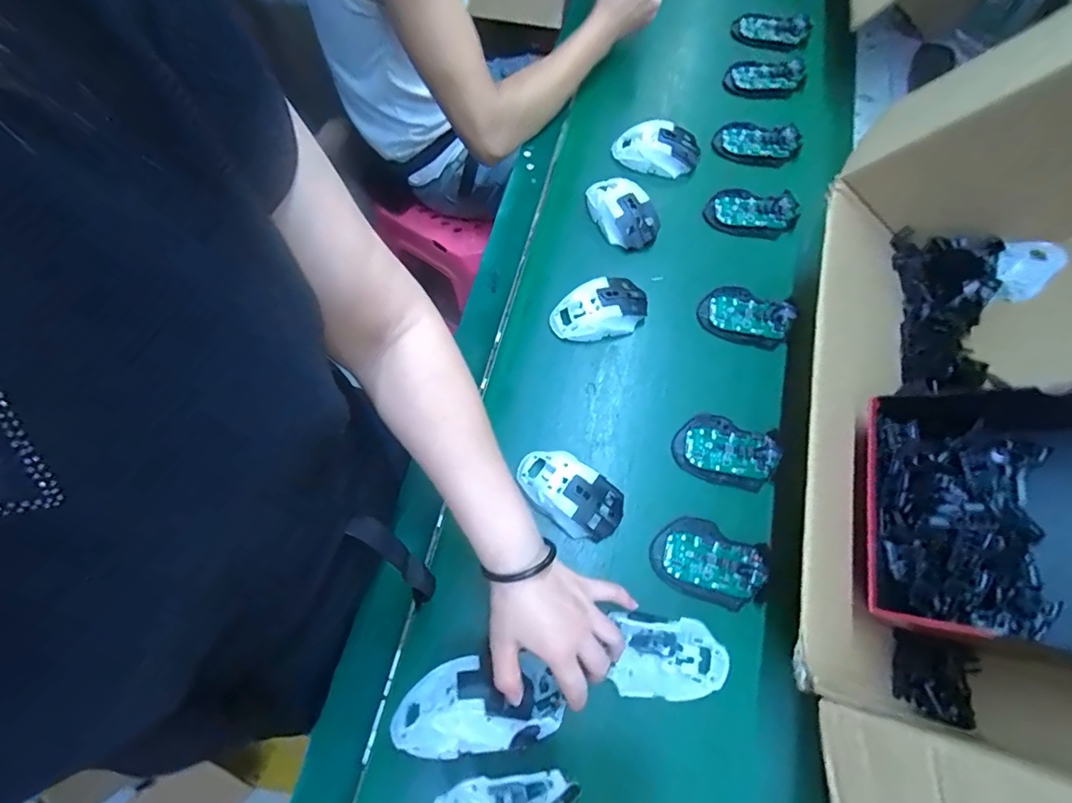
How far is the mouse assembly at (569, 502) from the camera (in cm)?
51.5
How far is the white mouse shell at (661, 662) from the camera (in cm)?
45.3
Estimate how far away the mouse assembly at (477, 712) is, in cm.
41.8
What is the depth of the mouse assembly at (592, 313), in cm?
59.4
